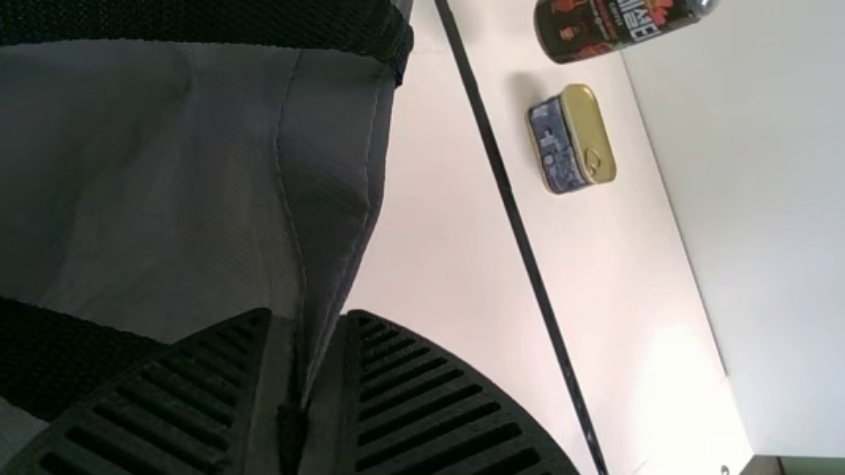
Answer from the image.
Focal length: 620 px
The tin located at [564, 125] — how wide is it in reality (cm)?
6.6 cm.
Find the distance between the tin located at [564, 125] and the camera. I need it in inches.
22.9 in.
